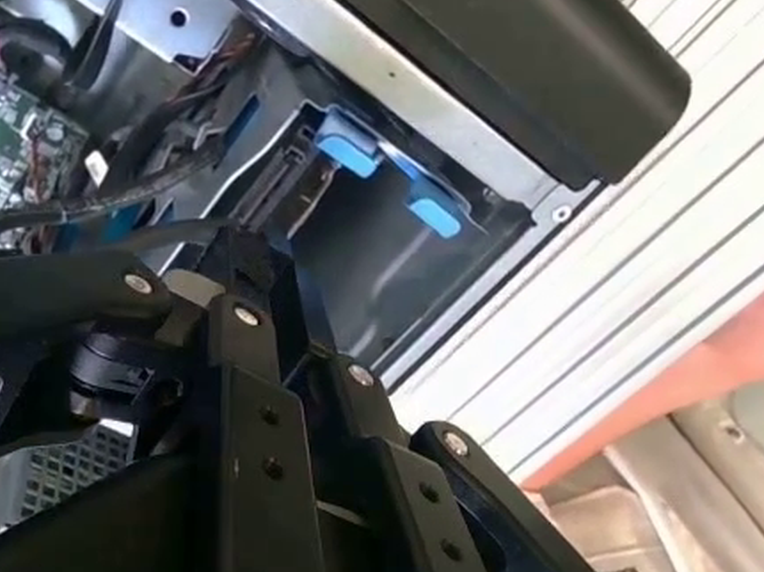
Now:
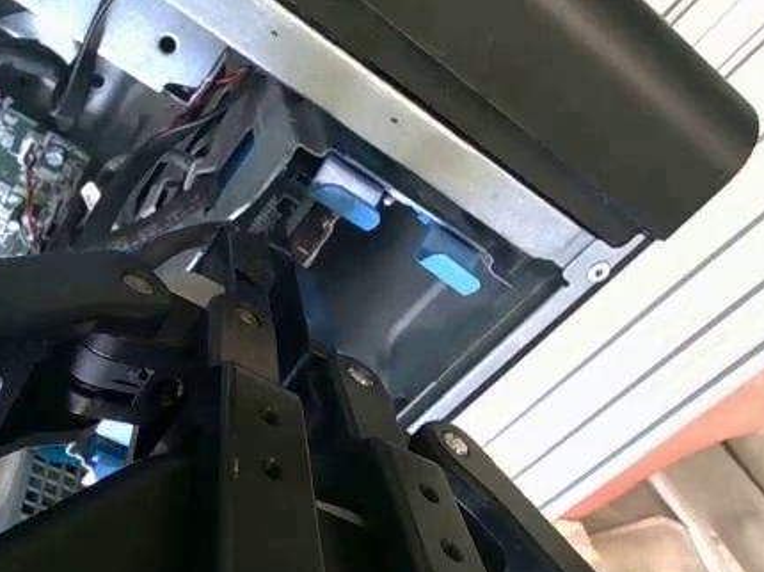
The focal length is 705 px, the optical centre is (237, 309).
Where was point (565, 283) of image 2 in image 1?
[534, 223]
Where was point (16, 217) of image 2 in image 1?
[18, 190]
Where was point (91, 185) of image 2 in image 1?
[96, 154]
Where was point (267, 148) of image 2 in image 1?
[272, 108]
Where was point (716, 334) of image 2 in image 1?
[662, 304]
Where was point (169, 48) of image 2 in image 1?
[180, 22]
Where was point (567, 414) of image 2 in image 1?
[528, 382]
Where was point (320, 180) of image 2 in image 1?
[323, 132]
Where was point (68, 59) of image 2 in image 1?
[72, 38]
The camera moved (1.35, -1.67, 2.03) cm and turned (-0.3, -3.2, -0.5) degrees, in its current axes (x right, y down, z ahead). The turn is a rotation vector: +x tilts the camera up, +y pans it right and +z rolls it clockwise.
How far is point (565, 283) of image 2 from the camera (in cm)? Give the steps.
Same point in image 1: (534, 223)
Lens distortion: small
With the camera's turn undone = (534, 223) rotated by (0.3, 3.2, 0.5) degrees = (583, 220)
Shift in y = 220 - 283 = -63 px
Pixels from centre = 220 - 309 = -89 px
Depth = (focal length * move down - pixels from centre * move ahead) / shift = (705 * (-1.67) - (-89) * 2.03) / (-63) = (-1177.35 - (-180.67)) / (-63) = -996.68 / (-63) = 15.8 cm
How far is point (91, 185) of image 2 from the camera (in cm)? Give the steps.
Same point in image 1: (96, 154)
Lens distortion: small
With the camera's turn undone = (96, 154) rotated by (0.3, 3.2, 0.5) degrees = (138, 151)
Shift in x = 138 - 91 = 47 px
Pixels from centre = 138 - 237 = -99 px
Depth = (focal length * move right - pixels from centre * move ahead) / shift = (705 * 1.35 - (-99) * 2.03) / 47 = (951.75 - (-200.97)) / 47 = 1152.72 / 47 = 24.5 cm
